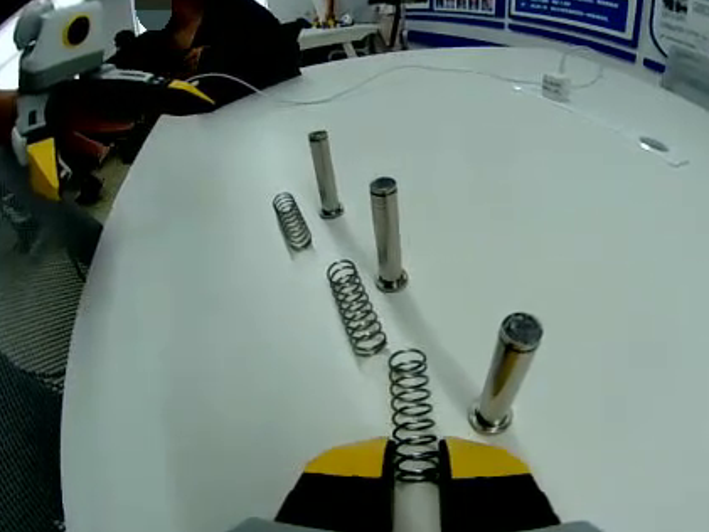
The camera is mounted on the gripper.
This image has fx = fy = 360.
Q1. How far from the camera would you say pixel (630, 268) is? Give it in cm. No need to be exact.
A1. 16

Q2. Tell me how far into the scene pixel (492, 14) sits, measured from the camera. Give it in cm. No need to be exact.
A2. 229

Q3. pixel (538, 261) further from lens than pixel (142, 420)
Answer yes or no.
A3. Yes.

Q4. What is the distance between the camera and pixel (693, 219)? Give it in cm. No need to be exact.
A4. 19

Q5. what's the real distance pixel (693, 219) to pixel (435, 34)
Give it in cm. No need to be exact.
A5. 387

